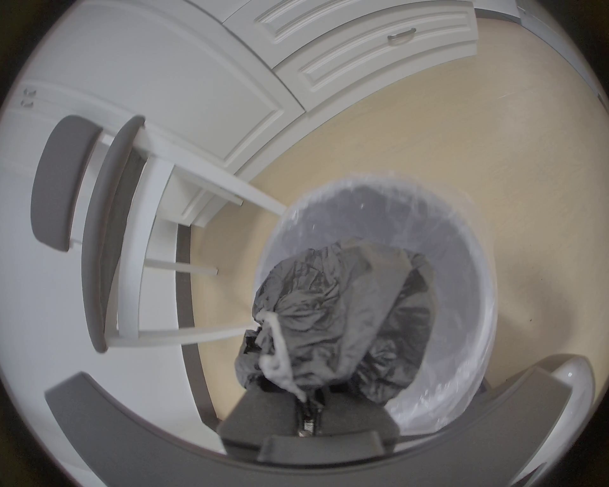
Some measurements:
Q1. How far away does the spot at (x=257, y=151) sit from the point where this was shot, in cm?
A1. roughly 55.0 cm

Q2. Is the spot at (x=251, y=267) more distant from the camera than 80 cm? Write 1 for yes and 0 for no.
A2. 0

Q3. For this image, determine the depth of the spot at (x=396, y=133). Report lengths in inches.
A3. roughly 14.3 in

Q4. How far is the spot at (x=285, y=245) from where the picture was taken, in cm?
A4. roughly 18.3 cm

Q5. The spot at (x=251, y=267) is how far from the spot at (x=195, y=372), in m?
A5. roughly 0.674 m

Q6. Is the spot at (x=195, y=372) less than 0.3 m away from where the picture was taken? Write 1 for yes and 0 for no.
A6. 0

